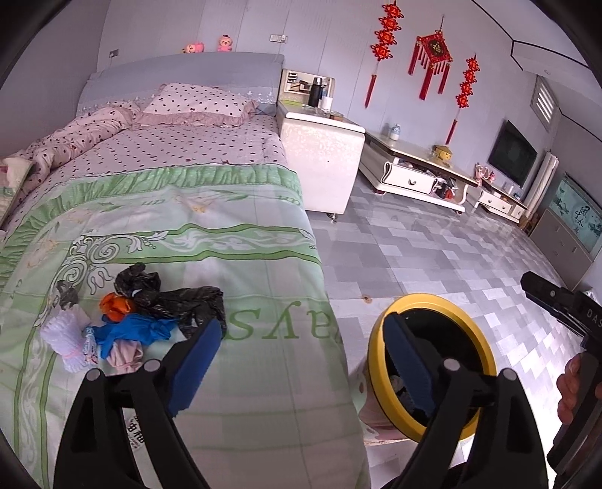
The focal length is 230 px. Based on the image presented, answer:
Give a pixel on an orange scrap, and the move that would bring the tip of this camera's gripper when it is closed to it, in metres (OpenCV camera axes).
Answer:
(117, 305), offset (-0.266, 0.036, 0.121)

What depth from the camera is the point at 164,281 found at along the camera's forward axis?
1.102 feet

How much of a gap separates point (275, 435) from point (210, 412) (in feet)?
0.257

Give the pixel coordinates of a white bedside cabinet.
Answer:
(324, 158)

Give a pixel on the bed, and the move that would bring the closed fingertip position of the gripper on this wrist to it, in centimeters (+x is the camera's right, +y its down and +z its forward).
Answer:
(196, 211), offset (-23.8, -13.8, 35.0)

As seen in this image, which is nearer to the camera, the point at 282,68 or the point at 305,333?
the point at 305,333

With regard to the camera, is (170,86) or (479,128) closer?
(170,86)

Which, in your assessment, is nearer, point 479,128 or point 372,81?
point 372,81

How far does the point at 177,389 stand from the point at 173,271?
339mm

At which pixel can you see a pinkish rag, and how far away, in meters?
[126, 356], 0.202 meters

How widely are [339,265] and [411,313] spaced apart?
30.79 inches

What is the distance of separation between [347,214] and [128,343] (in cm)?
150.4

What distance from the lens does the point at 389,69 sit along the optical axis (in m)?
1.663

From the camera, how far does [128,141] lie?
889 mm

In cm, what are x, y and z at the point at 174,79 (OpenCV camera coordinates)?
(-102.3, -142.2, 123.7)

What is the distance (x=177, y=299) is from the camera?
306 millimetres

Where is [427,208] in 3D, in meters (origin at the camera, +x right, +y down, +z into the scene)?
(1.285, -0.485, 2.058)

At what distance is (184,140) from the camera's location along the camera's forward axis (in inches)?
38.41

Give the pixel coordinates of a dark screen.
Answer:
(512, 152)

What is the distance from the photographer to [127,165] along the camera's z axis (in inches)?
26.23

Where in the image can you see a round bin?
[485,339]

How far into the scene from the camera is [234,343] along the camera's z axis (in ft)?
0.918

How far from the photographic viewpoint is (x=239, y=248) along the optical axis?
411 millimetres
